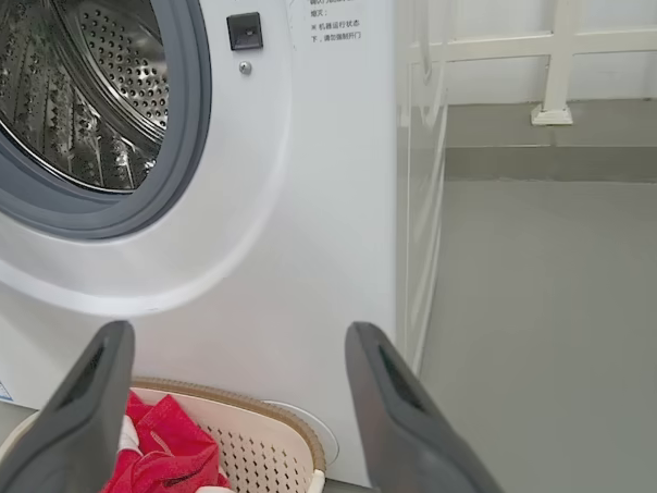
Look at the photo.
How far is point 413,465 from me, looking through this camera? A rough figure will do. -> Approximately 8 cm
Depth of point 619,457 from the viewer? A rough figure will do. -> Approximately 63 cm
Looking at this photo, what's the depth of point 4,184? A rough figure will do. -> Approximately 51 cm
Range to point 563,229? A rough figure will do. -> Approximately 106 cm
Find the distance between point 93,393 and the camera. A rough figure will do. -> Approximately 8 cm
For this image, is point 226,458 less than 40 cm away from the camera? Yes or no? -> No
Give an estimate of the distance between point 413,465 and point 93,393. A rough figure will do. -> Approximately 5 cm
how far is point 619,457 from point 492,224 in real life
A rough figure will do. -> Approximately 54 cm
